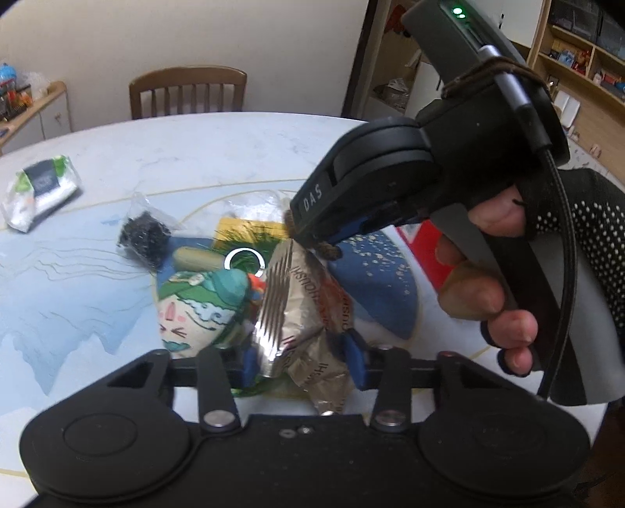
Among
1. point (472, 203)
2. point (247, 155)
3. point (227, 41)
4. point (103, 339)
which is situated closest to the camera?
point (472, 203)

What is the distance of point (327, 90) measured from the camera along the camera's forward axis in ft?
4.015

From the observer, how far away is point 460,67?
76 millimetres

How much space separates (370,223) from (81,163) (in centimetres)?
45.1

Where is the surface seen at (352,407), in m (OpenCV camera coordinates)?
(0.030, 0.095, 0.180)

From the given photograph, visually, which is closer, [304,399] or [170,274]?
[304,399]

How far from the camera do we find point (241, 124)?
1.617 feet

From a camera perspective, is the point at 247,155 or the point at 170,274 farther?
the point at 247,155

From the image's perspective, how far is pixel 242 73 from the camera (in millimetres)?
897

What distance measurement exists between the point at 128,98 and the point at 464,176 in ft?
4.160

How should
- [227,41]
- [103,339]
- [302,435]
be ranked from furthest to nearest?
[227,41], [103,339], [302,435]

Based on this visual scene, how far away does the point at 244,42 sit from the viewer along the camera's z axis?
90.6cm

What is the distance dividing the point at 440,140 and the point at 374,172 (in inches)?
1.11

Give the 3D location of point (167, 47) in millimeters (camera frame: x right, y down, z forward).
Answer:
(-543, -849, 787)

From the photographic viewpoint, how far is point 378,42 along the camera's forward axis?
2294 millimetres

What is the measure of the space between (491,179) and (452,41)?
2.19 inches

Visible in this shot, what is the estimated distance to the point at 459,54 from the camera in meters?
0.074

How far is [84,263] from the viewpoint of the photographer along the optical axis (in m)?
0.216

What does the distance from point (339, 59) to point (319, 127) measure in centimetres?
90.5

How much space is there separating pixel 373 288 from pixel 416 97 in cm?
263.1

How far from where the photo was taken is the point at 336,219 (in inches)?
5.33

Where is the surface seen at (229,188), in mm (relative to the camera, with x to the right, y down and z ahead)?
(-95, -95, 335)

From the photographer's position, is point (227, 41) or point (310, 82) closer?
point (227, 41)
